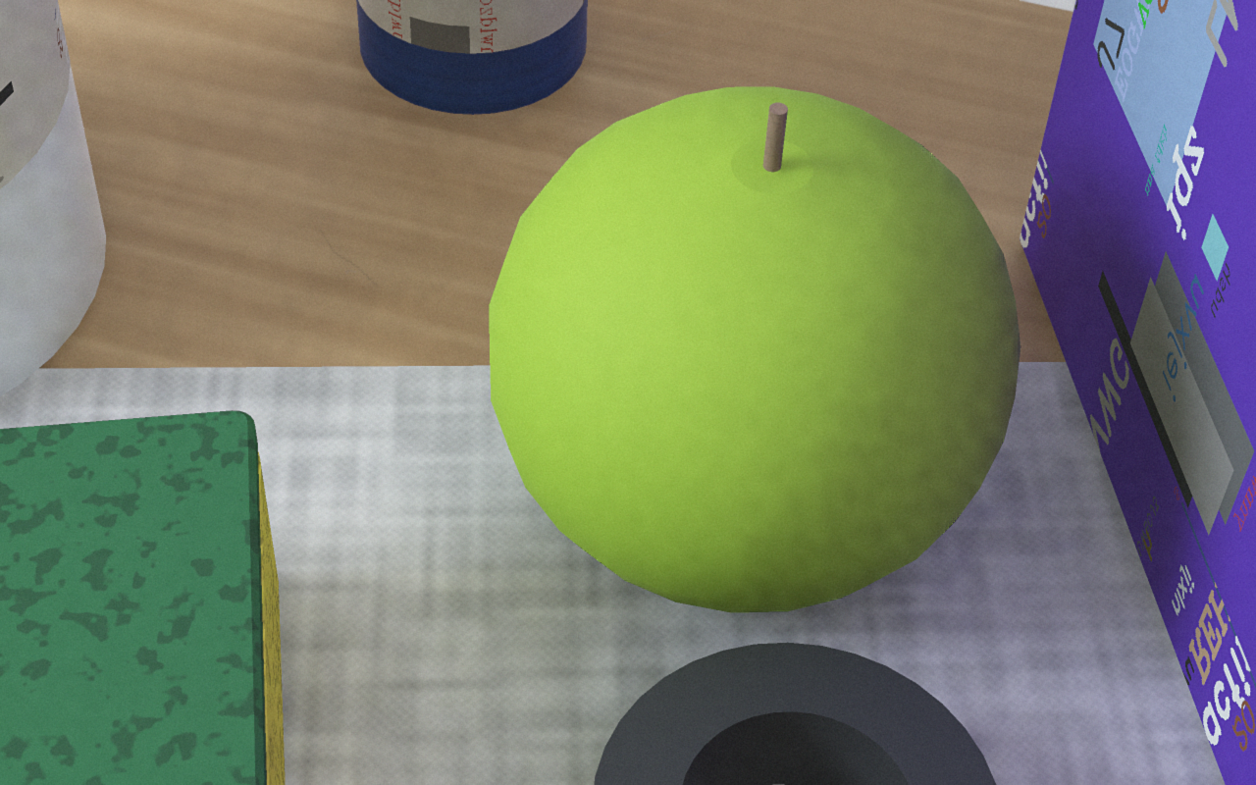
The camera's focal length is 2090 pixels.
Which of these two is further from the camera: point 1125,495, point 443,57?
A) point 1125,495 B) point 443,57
B
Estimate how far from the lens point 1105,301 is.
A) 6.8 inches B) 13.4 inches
B
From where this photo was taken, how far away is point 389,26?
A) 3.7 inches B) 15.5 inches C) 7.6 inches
B
